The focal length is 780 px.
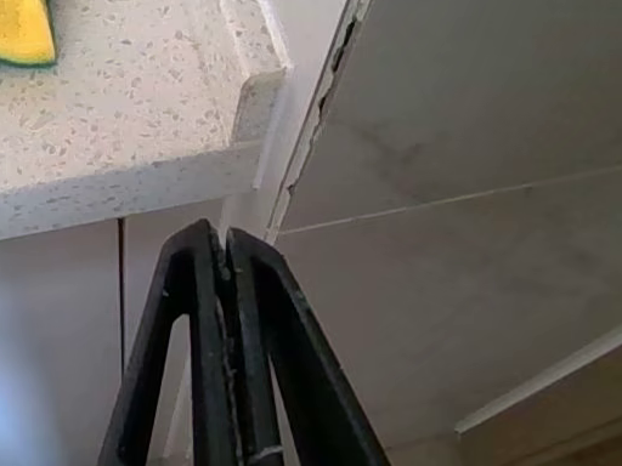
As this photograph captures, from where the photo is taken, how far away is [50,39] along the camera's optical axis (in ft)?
1.018

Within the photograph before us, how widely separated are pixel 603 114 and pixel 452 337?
1.129 ft

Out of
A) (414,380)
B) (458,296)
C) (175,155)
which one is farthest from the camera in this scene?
(414,380)

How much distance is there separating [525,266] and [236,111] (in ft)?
1.035

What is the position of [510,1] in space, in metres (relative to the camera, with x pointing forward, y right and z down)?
(0.272, 0.061, -0.073)

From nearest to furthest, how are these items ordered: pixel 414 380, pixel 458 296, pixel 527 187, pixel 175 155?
1. pixel 175 155
2. pixel 527 187
3. pixel 458 296
4. pixel 414 380

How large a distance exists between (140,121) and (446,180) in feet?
0.487

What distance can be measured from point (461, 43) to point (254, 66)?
0.070 metres

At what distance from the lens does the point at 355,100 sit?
0.291m

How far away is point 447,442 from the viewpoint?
123.7cm

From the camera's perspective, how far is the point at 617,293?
708 millimetres

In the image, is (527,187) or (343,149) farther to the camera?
(527,187)

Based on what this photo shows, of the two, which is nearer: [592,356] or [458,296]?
[458,296]

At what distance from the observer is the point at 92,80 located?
12.48 inches

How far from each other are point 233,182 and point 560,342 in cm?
58.3

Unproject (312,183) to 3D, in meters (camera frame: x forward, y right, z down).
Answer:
(0.339, -0.001, -0.021)

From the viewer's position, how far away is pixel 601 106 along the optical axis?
36.8cm

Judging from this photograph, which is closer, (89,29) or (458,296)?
(89,29)

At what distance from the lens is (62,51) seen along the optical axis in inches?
12.61

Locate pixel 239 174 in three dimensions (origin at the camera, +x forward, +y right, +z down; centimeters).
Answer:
(34.0, -3.1, -2.6)

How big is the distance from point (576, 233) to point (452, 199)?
0.150 metres

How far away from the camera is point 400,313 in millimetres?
578

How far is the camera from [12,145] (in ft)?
0.975
